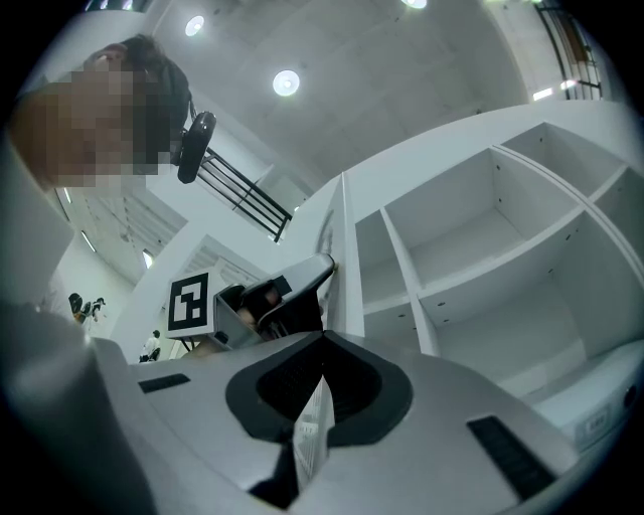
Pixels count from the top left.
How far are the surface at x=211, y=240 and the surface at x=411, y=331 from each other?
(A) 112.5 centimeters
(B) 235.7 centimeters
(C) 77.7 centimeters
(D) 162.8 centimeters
(D)
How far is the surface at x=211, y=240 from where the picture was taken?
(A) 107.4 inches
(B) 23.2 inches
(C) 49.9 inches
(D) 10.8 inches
(C)
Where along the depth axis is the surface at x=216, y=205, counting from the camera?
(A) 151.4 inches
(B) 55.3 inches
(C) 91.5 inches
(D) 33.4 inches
(B)
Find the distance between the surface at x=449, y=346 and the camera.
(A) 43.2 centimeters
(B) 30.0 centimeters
(B)
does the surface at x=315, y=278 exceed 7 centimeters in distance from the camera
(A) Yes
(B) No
(A)
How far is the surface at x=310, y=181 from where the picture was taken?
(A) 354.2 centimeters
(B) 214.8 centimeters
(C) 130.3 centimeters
(A)
